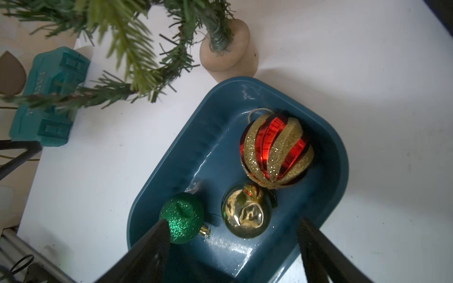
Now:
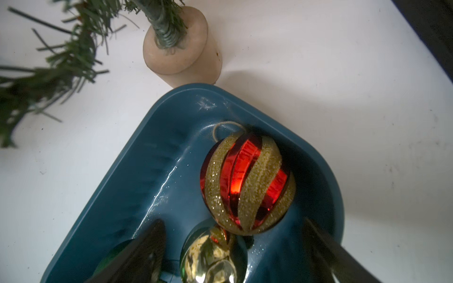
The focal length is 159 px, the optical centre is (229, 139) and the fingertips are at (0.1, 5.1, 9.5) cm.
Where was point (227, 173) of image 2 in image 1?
[259, 142]
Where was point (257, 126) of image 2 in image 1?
[285, 109]
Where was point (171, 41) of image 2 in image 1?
[221, 46]
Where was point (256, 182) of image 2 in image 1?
[281, 145]
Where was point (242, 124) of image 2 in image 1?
[273, 110]
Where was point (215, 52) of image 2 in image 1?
[254, 53]
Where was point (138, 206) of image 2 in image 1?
[188, 171]
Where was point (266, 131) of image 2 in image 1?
[293, 114]
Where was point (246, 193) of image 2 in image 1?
[272, 154]
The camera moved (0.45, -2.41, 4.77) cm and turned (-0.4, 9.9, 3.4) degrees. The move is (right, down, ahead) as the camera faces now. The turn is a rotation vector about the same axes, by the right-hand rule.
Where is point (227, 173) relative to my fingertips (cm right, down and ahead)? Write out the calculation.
Same point in image 1: (259, 142)
Lens distortion: small, but non-square pixels can throw off triangulation
Estimated depth ≈ 11.4 cm
Right of the camera = (x − centre x) × depth / focal length = (227 − 229) × 11.4 / 159 = -0.1 cm
Down from the camera = (y − centre y) × depth / focal length = (173 − 139) × 11.4 / 159 = 2.4 cm
Offset = (right, down, depth) − fingertips = (-0.1, 2.4, 11.4) − (0.1, 5.1, 9.5) = (-0.2, -2.7, 1.9) cm
Between the fingers? no
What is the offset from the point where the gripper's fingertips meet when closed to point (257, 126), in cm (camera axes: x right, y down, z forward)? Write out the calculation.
Same point in image 1: (285, 109)
Lens distortion: small, but non-square pixels can throw off triangulation
Estimated depth ≈ 13.4 cm
Right of the camera = (x − centre x) × depth / focal length = (257 − 229) × 13.4 / 159 = 2.4 cm
Down from the camera = (y − centre y) × depth / focal length = (126 − 139) × 13.4 / 159 = -1.1 cm
Offset = (right, down, depth) − fingertips = (2.4, -1.1, 13.4) − (0.1, 5.1, 9.5) = (2.3, -6.2, 3.9) cm
Between the fingers? no
